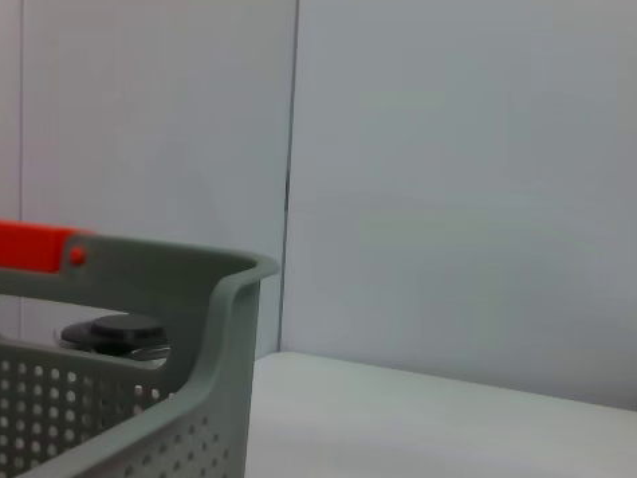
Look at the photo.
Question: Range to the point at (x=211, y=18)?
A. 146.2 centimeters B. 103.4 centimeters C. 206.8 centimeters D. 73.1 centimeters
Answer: D.

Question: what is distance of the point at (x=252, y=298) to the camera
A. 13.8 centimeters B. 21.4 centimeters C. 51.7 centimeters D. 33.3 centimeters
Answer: D.

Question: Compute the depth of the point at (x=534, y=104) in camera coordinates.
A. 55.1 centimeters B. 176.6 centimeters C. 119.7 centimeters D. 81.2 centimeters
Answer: D.

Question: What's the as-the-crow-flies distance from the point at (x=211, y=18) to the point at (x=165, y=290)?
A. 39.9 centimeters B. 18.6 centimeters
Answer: A.

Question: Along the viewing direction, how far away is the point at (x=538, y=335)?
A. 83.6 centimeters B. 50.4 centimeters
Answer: A.

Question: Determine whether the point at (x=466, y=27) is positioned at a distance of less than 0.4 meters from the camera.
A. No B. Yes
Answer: A.

